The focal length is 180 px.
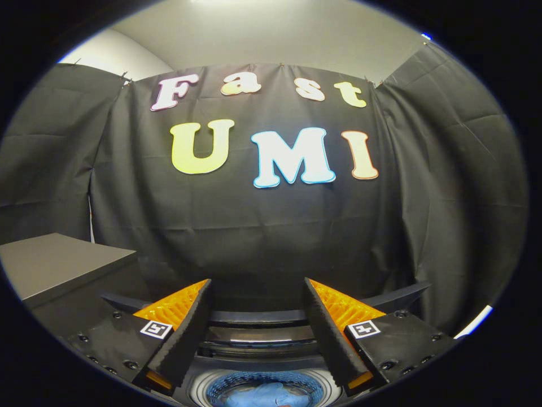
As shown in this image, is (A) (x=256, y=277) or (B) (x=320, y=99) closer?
(A) (x=256, y=277)

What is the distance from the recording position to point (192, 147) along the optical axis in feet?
2.668

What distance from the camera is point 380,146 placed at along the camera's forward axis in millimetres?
870

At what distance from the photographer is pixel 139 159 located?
29.59 inches

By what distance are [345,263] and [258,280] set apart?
41.9 centimetres

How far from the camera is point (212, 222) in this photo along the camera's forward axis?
0.782 metres

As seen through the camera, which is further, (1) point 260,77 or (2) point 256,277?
(1) point 260,77

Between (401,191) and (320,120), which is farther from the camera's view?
(320,120)

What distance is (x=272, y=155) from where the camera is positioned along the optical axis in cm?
80.5

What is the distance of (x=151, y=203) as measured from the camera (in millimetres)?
760

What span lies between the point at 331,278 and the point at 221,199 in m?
0.667

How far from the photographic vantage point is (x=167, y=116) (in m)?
0.806

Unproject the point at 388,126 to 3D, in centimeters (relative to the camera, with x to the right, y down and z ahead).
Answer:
(71.0, -53.6, 86.0)

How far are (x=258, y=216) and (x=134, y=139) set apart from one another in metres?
0.830

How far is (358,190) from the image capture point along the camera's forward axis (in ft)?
2.675

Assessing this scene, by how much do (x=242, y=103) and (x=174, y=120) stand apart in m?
0.385

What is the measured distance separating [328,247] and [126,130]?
1.281 metres

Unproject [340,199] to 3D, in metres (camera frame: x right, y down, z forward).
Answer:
(0.314, -0.024, 0.800)

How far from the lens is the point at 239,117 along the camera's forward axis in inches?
33.10

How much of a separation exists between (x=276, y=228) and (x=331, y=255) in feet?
0.955

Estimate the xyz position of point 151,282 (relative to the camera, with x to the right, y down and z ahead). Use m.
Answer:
(-0.617, 0.462, 0.724)
